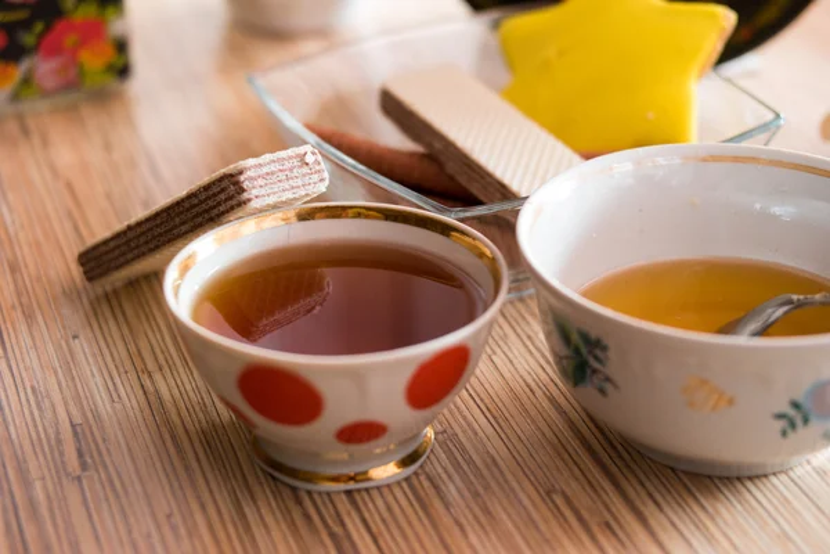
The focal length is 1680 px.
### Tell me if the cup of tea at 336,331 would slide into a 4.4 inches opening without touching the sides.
yes

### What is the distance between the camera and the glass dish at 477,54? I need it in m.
0.707 meters

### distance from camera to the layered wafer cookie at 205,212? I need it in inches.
19.0 inches

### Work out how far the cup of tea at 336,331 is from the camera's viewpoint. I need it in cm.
45.8 centimeters

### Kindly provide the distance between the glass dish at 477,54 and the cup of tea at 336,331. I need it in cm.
27.5 centimeters

